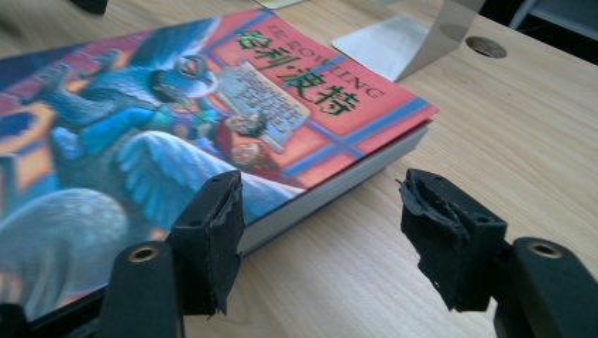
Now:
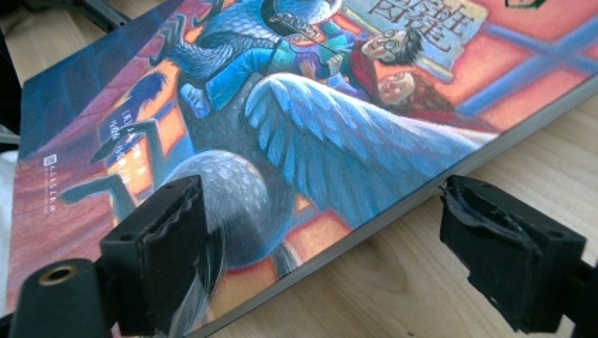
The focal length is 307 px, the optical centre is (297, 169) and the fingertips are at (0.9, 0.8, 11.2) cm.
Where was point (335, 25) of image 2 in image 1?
[208, 102]
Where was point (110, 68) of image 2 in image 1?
out of view
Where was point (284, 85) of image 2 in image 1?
[158, 140]
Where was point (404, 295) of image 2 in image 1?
[244, 325]
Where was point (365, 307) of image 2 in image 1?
[208, 336]
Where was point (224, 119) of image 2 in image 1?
[96, 162]
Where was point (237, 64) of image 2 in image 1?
[117, 118]
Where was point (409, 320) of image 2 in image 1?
out of view
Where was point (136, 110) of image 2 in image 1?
out of view
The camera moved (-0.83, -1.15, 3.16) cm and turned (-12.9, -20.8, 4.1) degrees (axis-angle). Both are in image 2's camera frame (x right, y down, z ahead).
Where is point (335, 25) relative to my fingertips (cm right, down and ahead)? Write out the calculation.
Same point in image 1: (208, 102)
Lens distortion: small
With the camera's turn undone = (208, 102) rotated by (12.9, 20.8, -4.1) degrees = (313, 31)
Disparity in x = 313 − 335 = -22 px
Pixels from centre = 313 − 297 = 16 px
Depth = (focal length × move right − pixels from centre × move ahead) / disparity = (307 × (-0.83) − 16 × 3.16) / (-22) = (-254.81 − 50.56) / (-22) = -305.37 / (-22) = 13.9 cm
Right of the camera = (x − centre x) × depth / focal length = (335 − 297) × 13.9 / 307 = 1.7 cm
Down from the camera = (y − centre y) × depth / focal length = (25 − 169) × 13.9 / 307 = -6.5 cm
Offset = (right, down, depth) − fingertips = (1.7, -6.5, 13.9) − (0.9, 0.8, 11.2) = (0.8, -7.3, 2.7) cm
Would the fingertips close on that exact spot? no
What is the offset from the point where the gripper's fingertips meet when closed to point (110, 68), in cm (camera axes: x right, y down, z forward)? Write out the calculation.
Same point in image 1: out of view, so can't triangulate
Depth ≈ 15.4 cm
Right of the camera ≈ -9.5 cm
Down from the camera ≈ -5.2 cm
Offset = (right, down, depth) − fingertips = (-9.5, -5.2, 15.4) − (0.9, 0.8, 11.2) = (-10.4, -6.0, 4.2) cm
Would the fingertips close on that exact spot? no
